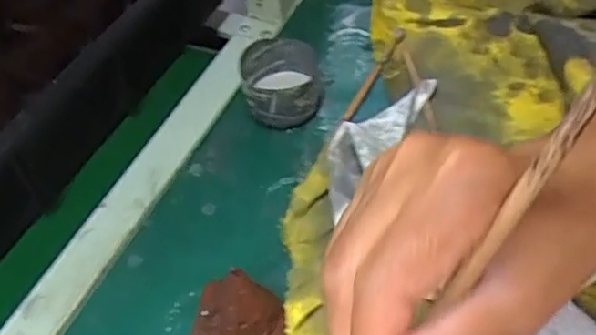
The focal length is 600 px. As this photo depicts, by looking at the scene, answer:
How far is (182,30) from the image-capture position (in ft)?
2.221

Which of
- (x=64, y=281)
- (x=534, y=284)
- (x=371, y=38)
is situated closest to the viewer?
(x=534, y=284)

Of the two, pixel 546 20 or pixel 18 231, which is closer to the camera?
pixel 18 231

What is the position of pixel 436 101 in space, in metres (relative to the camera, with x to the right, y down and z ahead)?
(0.119, -0.057, 0.513)

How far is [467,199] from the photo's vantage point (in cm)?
16.9

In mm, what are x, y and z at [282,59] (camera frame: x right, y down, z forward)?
(-14, -98, 542)

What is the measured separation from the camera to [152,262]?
1.497ft

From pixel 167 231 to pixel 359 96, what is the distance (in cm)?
19.9

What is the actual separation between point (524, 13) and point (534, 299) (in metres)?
0.476

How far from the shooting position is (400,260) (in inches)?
6.62

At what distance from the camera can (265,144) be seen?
52.4 centimetres

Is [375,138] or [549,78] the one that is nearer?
[375,138]

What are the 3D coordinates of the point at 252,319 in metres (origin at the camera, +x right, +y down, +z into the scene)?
(-0.028, 0.096, 0.377)

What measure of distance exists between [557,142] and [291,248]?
11.37 inches

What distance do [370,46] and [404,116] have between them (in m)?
0.131

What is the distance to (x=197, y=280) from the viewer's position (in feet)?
1.447

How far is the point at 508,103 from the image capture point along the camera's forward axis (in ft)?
1.660

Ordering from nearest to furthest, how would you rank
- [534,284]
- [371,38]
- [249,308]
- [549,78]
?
[534,284]
[249,308]
[549,78]
[371,38]

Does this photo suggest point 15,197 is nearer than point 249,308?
No

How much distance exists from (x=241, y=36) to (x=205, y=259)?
276 mm

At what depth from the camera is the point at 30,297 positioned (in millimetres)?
444

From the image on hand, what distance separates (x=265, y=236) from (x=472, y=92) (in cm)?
22.3

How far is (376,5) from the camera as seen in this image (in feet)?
2.057
